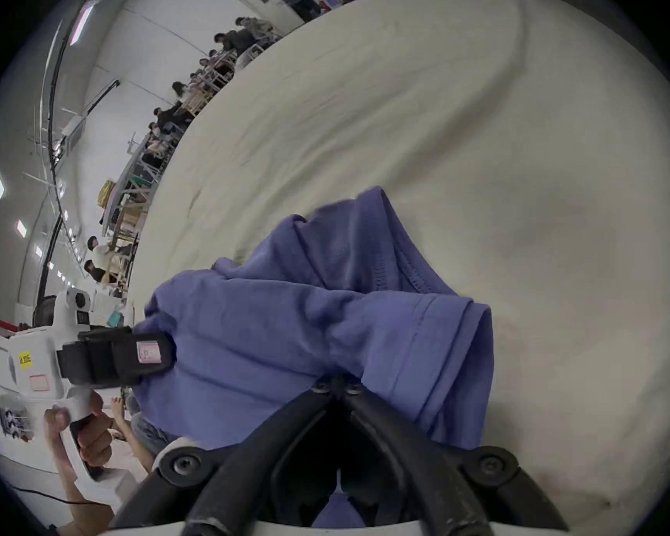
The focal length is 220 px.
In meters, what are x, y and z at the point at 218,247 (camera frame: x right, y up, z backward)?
(-0.136, 0.025, -0.234)

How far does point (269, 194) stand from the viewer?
7.90 inches

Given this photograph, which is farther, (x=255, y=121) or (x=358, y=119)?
(x=255, y=121)

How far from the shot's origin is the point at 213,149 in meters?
0.39

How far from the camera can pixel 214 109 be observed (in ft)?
2.19

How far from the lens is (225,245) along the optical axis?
22.5 centimetres

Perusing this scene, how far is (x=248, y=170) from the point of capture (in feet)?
0.80

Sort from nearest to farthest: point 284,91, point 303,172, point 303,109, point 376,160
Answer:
point 376,160, point 303,172, point 303,109, point 284,91

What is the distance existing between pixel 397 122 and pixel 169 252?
0.44 metres

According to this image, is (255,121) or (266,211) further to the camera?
(255,121)

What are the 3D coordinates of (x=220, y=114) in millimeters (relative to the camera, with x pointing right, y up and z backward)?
(-346, 472, -510)

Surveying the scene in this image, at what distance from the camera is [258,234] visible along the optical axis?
0.634 ft

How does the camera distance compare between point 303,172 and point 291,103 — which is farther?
point 291,103

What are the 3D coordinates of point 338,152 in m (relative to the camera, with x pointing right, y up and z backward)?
(0.003, 0.095, -0.165)

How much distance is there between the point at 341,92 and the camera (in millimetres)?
193

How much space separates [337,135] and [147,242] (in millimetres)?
805

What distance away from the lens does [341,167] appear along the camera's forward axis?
15.9cm

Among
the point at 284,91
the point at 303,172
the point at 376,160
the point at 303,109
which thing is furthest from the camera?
the point at 284,91

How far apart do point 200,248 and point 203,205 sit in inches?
3.34

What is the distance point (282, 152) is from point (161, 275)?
371 mm

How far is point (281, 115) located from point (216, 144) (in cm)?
23.9

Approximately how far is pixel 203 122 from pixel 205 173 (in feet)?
2.00

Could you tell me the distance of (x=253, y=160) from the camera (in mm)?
248
